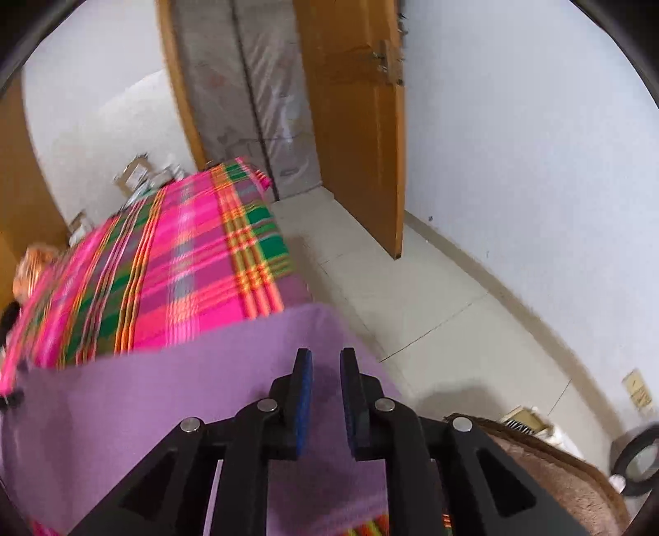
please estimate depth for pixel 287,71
~121.8 cm
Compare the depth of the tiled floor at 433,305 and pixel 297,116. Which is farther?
Pixel 297,116
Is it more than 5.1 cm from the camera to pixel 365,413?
Yes
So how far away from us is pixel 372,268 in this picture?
~119.4 cm
